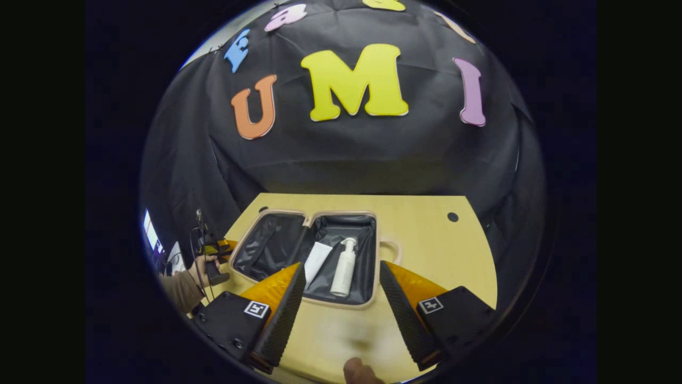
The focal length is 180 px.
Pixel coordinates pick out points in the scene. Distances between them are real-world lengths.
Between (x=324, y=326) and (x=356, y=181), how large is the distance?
2.044ft

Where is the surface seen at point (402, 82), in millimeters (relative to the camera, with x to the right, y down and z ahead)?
(215, -488, 423)

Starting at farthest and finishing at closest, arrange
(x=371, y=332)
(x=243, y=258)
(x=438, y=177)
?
1. (x=438, y=177)
2. (x=243, y=258)
3. (x=371, y=332)

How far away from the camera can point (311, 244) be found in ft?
1.751

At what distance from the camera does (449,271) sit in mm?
408

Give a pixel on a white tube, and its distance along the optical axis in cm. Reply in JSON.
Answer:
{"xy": [316, 259], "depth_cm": 47.2}

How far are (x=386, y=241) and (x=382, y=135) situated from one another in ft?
1.387

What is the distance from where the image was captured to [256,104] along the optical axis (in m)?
0.555

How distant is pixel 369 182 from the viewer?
73.4 centimetres

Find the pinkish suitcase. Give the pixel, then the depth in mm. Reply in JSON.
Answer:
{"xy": [373, 288], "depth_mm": 370}

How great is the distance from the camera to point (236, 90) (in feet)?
1.663

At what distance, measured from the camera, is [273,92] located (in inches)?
20.27

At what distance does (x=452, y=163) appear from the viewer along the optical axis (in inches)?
23.19

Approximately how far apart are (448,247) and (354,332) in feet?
1.334

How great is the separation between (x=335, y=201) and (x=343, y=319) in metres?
0.530

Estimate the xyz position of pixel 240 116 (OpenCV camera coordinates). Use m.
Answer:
(-0.448, -0.470, 0.597)

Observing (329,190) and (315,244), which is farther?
(329,190)

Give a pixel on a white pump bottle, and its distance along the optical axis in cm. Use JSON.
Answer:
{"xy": [343, 269], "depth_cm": 42.0}

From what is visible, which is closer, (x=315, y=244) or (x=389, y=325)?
(x=389, y=325)

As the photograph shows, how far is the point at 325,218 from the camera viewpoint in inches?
23.64
